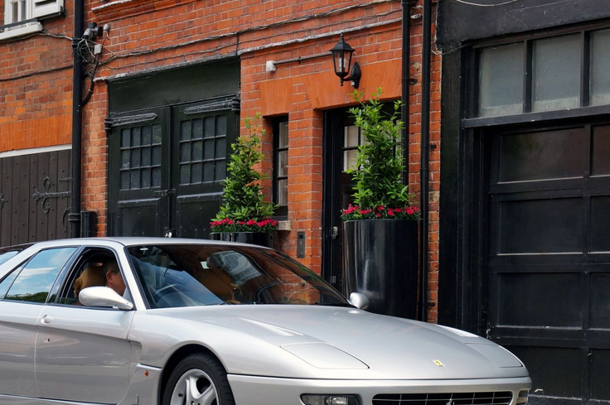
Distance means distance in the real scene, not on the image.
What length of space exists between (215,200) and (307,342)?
753 cm

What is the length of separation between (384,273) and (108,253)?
12.2 ft

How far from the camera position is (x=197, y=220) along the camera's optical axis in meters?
14.7

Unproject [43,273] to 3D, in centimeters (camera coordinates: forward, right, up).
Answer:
(880, -169, -46)

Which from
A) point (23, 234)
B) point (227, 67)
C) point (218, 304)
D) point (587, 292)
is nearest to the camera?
point (218, 304)

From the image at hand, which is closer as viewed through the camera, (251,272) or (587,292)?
(251,272)

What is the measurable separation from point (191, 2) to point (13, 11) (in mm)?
4162

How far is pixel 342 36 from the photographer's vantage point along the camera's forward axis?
12790 mm

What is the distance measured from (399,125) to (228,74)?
2.99 meters

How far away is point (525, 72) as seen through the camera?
11331mm

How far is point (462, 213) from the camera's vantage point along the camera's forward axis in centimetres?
1164

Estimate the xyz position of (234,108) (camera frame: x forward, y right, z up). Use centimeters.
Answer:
(1427, -74, 98)

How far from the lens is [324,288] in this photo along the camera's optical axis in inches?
339

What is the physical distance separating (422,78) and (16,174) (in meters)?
7.36

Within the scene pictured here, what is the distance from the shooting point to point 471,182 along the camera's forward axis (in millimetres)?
11685

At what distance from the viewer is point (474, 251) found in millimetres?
11698

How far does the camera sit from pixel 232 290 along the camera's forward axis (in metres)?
8.00

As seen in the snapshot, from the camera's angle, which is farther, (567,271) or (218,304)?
(567,271)

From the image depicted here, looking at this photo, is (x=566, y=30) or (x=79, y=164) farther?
(x=79, y=164)

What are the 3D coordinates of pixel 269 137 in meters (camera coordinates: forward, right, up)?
(14.00, -0.36, 0.67)

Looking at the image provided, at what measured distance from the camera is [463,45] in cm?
1179

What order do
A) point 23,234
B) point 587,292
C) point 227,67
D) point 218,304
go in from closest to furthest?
point 218,304, point 587,292, point 227,67, point 23,234

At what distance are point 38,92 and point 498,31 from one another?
7.55 m
